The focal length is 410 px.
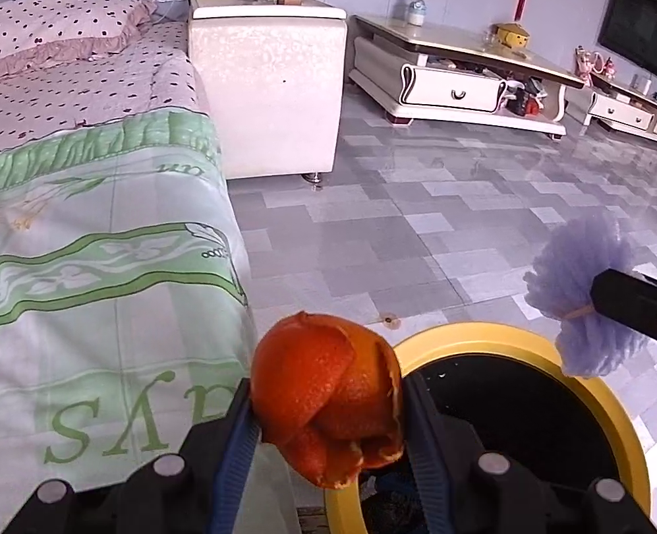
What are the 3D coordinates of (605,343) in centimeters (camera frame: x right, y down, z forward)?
(11.5, 3.0, 13.7)

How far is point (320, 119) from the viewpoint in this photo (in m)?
1.218

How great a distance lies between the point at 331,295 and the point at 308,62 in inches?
26.79

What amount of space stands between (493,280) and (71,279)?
109.0cm

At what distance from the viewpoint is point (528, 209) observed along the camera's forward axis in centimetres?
149.4

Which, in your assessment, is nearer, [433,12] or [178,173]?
[178,173]

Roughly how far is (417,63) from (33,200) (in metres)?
1.729

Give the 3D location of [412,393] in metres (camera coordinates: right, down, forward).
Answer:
(0.022, 0.034, 0.103)

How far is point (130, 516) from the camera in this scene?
0.056 metres

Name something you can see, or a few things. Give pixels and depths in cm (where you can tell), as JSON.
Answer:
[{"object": "white nightstand", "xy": [267, 84], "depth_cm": 108.7}, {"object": "low TV cabinet", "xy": [461, 70], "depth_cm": 181.2}, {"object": "foam net", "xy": [580, 288]}, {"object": "green bedspread", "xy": [33, 268], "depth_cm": 34.6}, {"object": "yellow-rimmed trash bin", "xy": [634, 453], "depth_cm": 24.5}]

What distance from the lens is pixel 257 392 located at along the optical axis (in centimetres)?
10.2

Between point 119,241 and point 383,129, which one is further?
point 383,129

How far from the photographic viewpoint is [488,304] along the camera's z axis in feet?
3.468

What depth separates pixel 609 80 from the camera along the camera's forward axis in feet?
8.619

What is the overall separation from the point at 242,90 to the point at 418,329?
816mm

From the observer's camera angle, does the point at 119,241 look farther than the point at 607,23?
No

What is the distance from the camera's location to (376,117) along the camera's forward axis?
195.2 centimetres

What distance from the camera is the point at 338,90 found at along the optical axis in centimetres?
116.8
